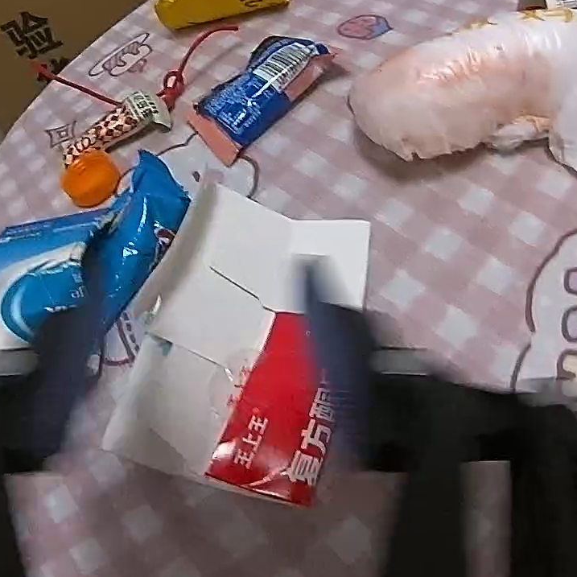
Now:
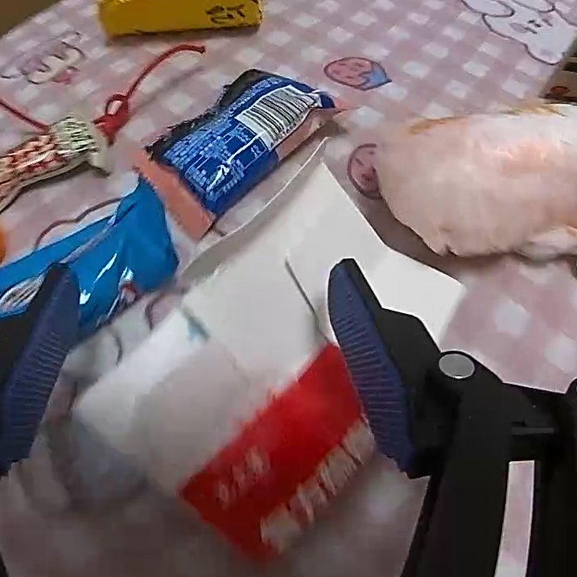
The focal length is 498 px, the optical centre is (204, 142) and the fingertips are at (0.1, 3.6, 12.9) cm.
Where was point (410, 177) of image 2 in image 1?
[368, 106]
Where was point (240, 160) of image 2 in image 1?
[256, 102]
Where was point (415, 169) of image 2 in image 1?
[370, 99]
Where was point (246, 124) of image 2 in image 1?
[260, 75]
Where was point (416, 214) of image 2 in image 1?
[382, 134]
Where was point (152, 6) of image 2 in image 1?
[194, 2]
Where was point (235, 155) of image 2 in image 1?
[252, 99]
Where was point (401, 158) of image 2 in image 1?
[361, 93]
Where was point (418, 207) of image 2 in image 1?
[381, 128]
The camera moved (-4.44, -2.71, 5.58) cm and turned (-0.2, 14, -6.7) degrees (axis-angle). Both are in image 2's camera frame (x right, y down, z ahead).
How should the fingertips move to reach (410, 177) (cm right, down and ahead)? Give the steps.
Same point in image 1: (368, 106)
Lens distortion: large, but it mostly cancels out here
Without the rotation = (368, 106) rotated by (0.2, -14, 6.7) degrees = (244, 118)
Parallax in x = 244 - 410 = -166 px
Pixels from centre = 244 - 204 = 40 px
Depth = (focal length * move right - pixels from centre * move ahead) / parallax = (498 * (-4.44) - 40 * 5.58) / (-166) = (-2211.12 - 223.2) / (-166) = -2434.32 / (-166) = 14.7 cm
Right of the camera ~ 6.5 cm
Down from the camera ~ 1.1 cm
Offset = (right, down, depth) - fingertips = (6.5, 1.1, 14.7) - (0.1, 3.6, 12.9) = (6.4, -2.5, 1.8) cm
If I closed now, would that point be between the fingertips? no
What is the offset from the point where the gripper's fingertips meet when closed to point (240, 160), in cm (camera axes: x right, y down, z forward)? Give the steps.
Same point in image 1: (256, 102)
Lens distortion: small
Without the rotation = (256, 102) rotated by (0.2, -14, 6.7) degrees = (138, 99)
Parallax in x = 138 - 240 = -102 px
Pixels from centre = 138 - 204 = -66 px
Depth = (focal length * move right - pixels from centre * move ahead) / parallax = (498 * (-4.44) - (-66) * 5.58) / (-102) = (-2211.12 - (-368.28)) / (-102) = -1842.84 / (-102) = 18.1 cm
Right of the camera = (x - centre x) * depth / focal length = (240 - 204) * 18.1 / 498 = 1.3 cm
Down from the camera = (y - centre y) * depth / focal length = (160 - 142) * 18.1 / 498 = 0.7 cm
Offset = (right, down, depth) - fingertips = (1.3, 0.7, 18.1) - (0.1, 3.6, 12.9) = (1.2, -2.9, 5.2) cm
If I closed now, would that point be between the fingertips? no
